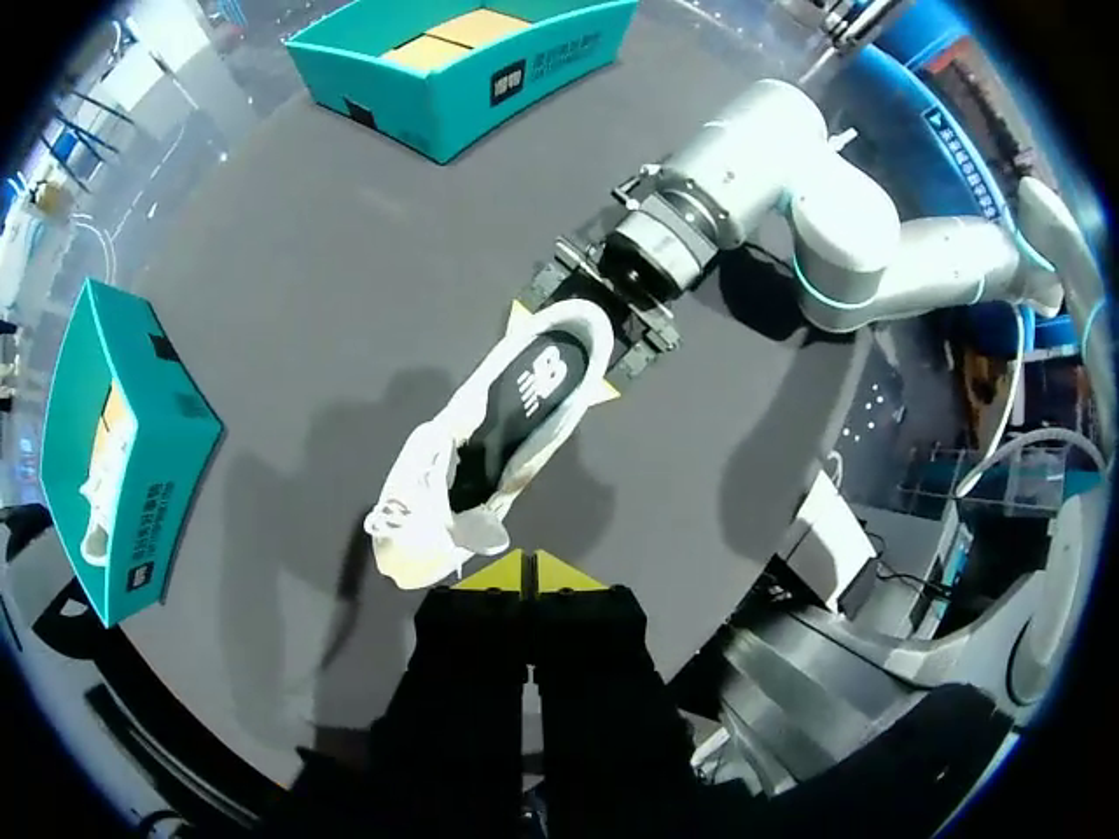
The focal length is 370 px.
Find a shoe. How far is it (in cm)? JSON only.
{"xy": [534, 409], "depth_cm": 31.7}
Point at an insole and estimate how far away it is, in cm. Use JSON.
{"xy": [542, 376], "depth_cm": 31.7}
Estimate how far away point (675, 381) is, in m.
0.373
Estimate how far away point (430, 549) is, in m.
0.273
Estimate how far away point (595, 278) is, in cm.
29.5
